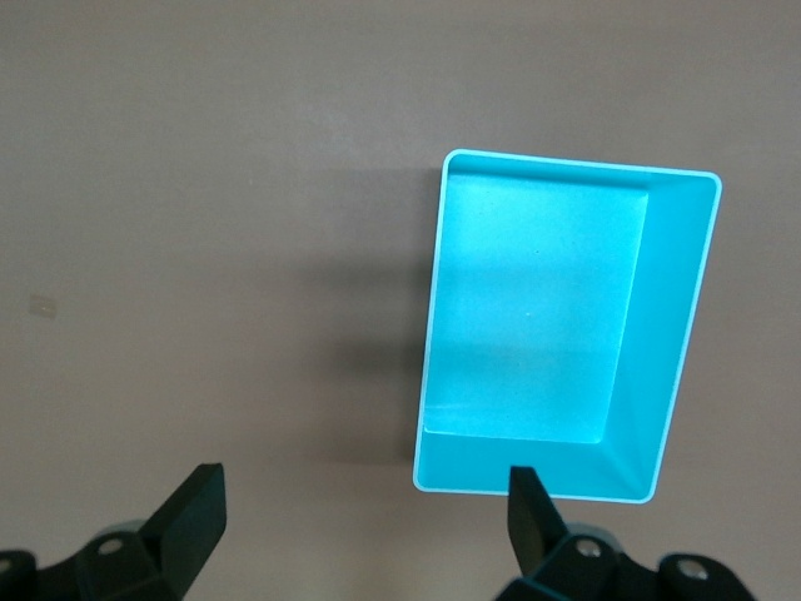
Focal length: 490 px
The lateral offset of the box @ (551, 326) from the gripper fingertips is 17.9 cm right.
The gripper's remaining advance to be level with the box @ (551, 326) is 37.5 cm.
